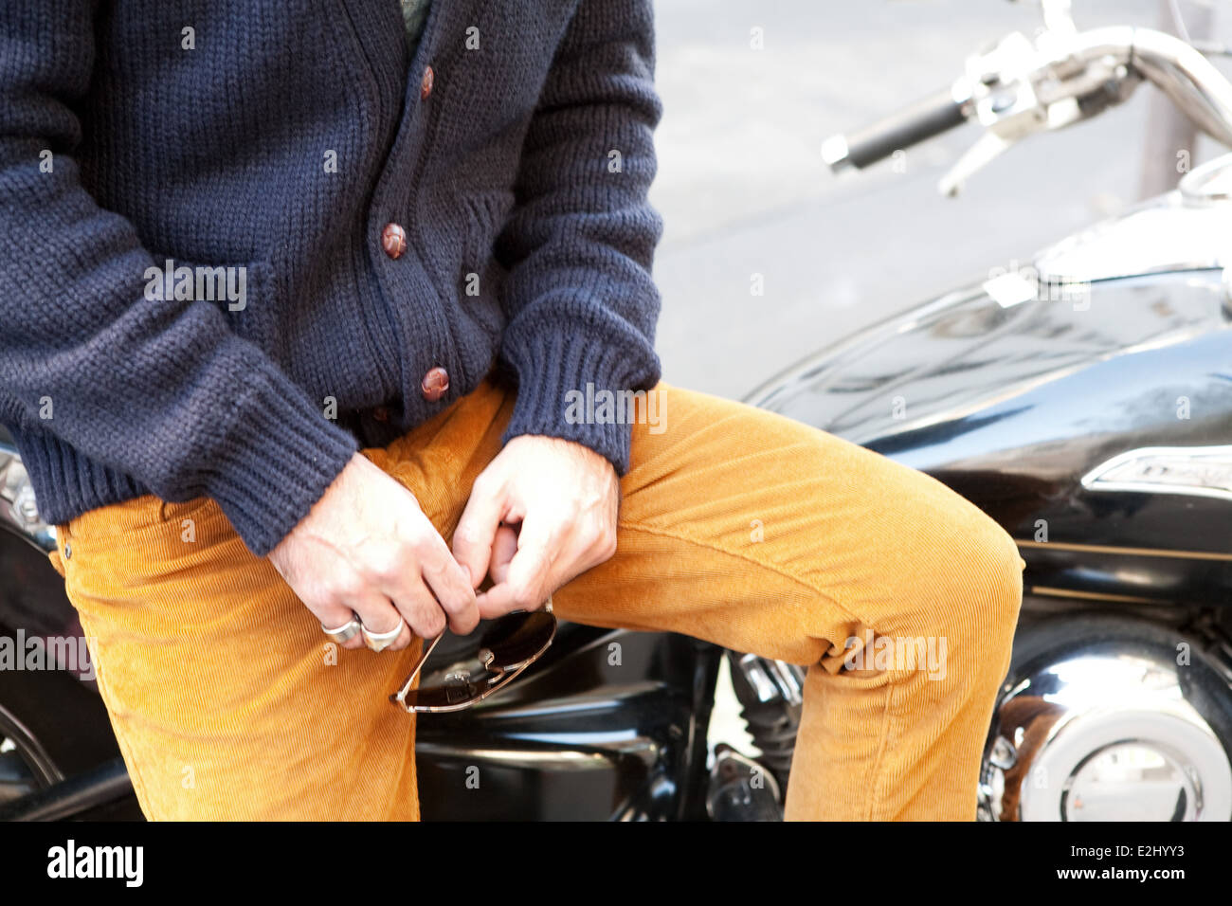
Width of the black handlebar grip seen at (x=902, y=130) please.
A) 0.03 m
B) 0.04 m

A)

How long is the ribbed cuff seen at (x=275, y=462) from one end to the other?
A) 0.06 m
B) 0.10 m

B)

